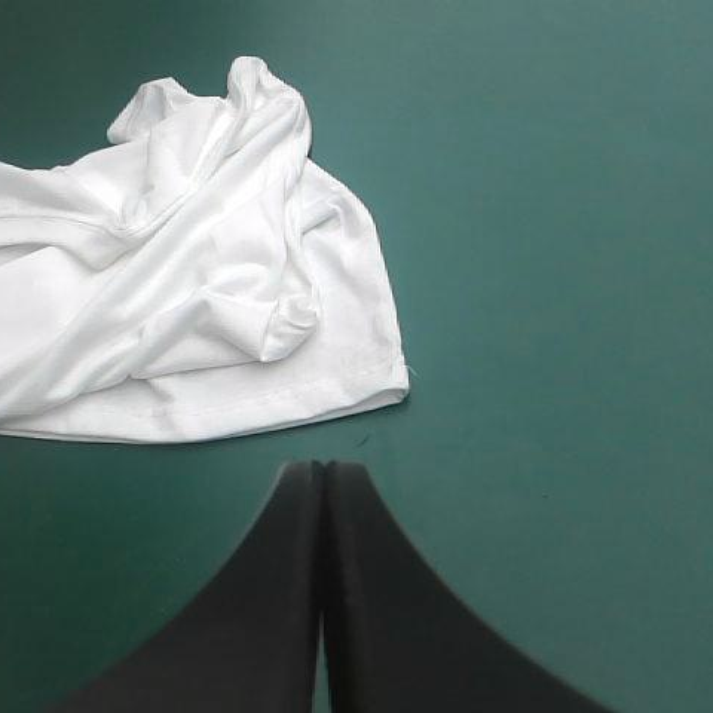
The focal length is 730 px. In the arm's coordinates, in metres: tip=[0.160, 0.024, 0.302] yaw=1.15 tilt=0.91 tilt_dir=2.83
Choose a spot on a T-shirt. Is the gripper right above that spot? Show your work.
T-shirt: at (138, 314)
Where the gripper would land: (381, 668)
Error right in the image ≈ -0.127 m
Error up in the image ≈ 0.170 m
Image right, in the arm's axes = (cos(yaw), sin(yaw)) = (cos(1.15), sin(1.15)) = (0.408, 0.913)
Image up, in the arm's axes = (-sin(yaw), cos(yaw)) = (-0.913, 0.408)
Move = error right · image right + error up · image up = -0.127 · (0.408, 0.913) + 0.170 · (-0.913, 0.408) = (-0.207, -0.047) m
Target = tip + move = (0.160, 0.024) + (-0.207, -0.047) = (-0.047, -0.023) m
Distance to move = √((-0.207)² + (-0.047)²) = 0.212 m
Lined up (within 0.02 m)? 0.212 ≥ 0.02, so no
